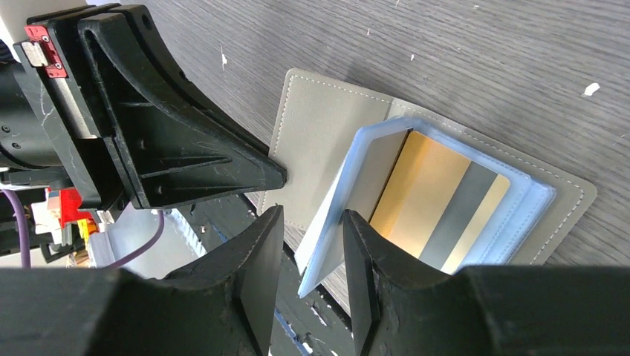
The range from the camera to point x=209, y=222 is 357 mm.
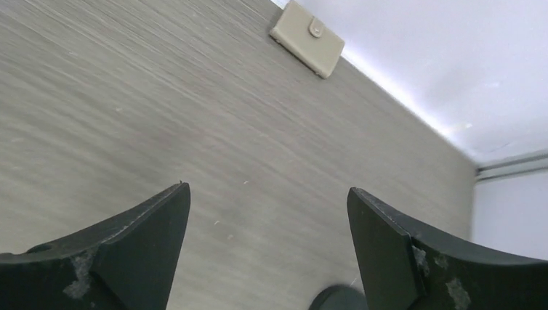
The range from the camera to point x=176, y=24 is 375 mm.
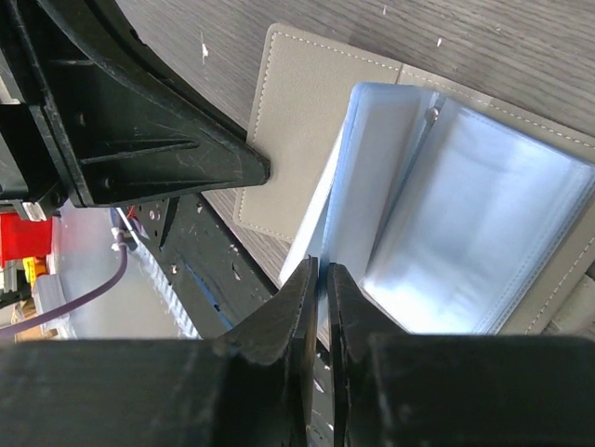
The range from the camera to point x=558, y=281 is 134 mm.
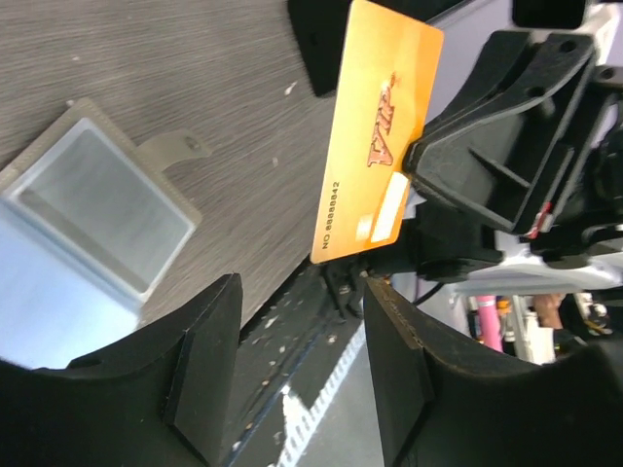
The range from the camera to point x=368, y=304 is 134 mm.
